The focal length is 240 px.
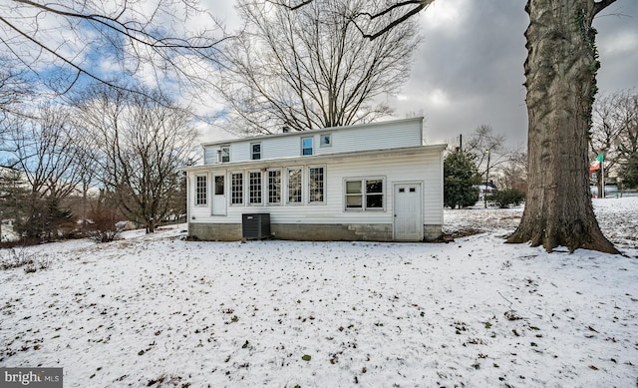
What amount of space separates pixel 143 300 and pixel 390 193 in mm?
7973

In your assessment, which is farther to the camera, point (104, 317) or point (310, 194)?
point (310, 194)

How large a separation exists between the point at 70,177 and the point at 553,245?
27.9 m

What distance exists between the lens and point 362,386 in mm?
2236

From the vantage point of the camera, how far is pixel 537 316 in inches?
127

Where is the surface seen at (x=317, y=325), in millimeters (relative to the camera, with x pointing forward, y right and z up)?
(3375, -21, -1849)

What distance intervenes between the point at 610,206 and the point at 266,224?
750 inches

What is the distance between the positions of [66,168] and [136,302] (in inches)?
828

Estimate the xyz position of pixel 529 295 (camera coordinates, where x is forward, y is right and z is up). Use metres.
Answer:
(3.77, 3.31, -1.60)

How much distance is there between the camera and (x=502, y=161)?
30.8 meters

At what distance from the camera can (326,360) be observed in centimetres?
263

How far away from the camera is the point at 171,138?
64.0 feet

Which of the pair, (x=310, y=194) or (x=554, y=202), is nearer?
(x=554, y=202)

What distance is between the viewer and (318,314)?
369 cm

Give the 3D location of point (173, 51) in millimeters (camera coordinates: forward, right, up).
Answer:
(3217, -1943, 1910)

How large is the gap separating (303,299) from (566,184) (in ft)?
20.2

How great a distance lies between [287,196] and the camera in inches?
422

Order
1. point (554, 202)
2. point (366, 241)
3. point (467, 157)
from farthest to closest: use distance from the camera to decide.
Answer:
1. point (467, 157)
2. point (366, 241)
3. point (554, 202)

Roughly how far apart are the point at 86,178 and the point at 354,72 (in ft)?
77.0

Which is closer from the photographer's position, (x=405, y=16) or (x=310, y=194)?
(x=405, y=16)

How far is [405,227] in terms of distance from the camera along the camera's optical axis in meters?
9.11

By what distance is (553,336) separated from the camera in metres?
2.78

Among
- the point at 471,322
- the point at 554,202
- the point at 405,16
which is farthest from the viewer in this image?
the point at 405,16
